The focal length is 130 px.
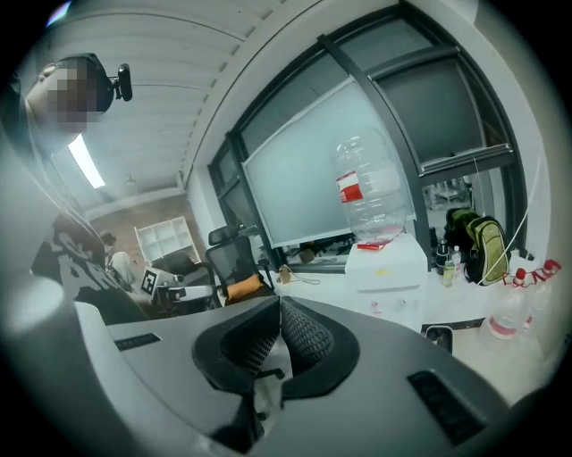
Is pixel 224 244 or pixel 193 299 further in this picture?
pixel 224 244

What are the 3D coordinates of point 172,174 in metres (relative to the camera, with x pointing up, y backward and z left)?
(1.231, -2.408, 2.464)

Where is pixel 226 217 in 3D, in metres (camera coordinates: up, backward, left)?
(0.233, -2.451, 1.079)

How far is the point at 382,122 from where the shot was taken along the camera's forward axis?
0.698 metres

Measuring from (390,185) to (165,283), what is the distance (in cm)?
71.6

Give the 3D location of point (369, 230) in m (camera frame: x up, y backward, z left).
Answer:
(-0.004, -0.481, -0.336)

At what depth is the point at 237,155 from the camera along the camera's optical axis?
1771mm

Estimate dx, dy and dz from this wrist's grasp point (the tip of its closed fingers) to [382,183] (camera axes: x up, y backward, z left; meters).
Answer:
(0.212, -0.287, -0.344)

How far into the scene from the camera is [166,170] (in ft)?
7.061

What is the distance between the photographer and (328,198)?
1227 mm

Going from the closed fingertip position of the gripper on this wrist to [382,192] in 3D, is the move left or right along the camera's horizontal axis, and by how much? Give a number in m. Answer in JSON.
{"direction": "right", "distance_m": 0.345}

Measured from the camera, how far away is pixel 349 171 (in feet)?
1.435

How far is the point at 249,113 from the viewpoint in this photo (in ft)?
4.858

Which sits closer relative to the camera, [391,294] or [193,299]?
[193,299]

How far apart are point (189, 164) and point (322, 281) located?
298.6 centimetres

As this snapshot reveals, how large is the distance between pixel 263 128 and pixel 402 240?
6.160ft

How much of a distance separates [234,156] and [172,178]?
2.038 metres

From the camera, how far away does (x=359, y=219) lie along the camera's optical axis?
49.6 centimetres

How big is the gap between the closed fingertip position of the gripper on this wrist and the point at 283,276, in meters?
1.511

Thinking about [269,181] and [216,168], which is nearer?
[269,181]

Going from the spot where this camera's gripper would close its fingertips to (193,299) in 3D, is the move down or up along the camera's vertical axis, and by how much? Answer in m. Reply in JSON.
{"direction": "down", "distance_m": 0.095}

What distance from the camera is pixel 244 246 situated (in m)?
1.524

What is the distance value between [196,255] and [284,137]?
2913 millimetres

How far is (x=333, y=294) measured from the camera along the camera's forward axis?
3.409 ft

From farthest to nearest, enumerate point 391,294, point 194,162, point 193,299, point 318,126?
point 194,162 → point 318,126 → point 391,294 → point 193,299

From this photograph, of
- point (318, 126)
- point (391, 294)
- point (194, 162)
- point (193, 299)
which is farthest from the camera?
point (194, 162)

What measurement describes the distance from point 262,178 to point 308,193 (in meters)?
0.688
